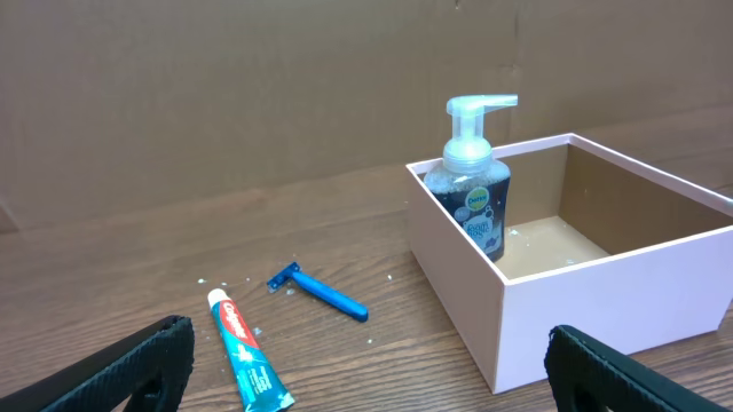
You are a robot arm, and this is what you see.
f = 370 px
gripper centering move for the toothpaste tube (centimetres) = 7 to the left, 17 down
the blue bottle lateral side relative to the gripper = right
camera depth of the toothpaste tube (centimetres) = 27
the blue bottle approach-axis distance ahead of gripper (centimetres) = 23
